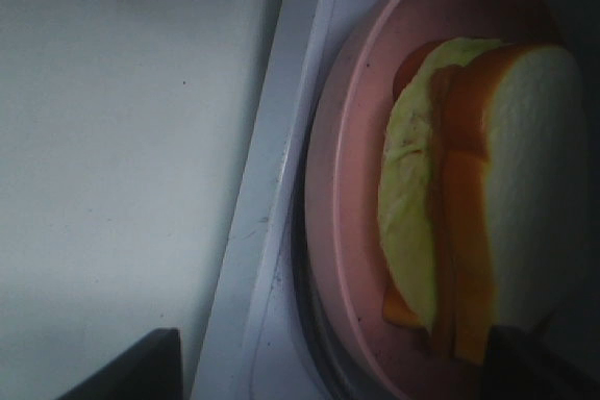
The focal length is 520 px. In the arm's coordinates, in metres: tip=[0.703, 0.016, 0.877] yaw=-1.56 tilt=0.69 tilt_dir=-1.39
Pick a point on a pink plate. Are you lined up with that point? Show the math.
Pink plate: at (367, 49)
Where the gripper would land if lowered straight down: (128, 242)
Offset right in the image ≈ 0.056 m
Offset up in the image ≈ 0.074 m
Image right, in the arm's axes = (cos(yaw), sin(yaw)) = (cos(-1.56), sin(-1.56)) = (0.011, -1.000)
Image up, in the arm's axes = (-sin(yaw), cos(yaw)) = (1.000, 0.011)
Move = offset right × image right + offset up × image up = 0.056 × (0.011, -1.000) + 0.074 × (1.000, 0.011) = (0.075, -0.055) m
New position = tip + move = (0.703, 0.016) + (0.075, -0.055) = (0.778, -0.039) m
Distance to move = √(0.075² + (-0.055)²) = 0.093 m
Lined up (within 0.02 m)? 0.093 ≥ 0.02, so no
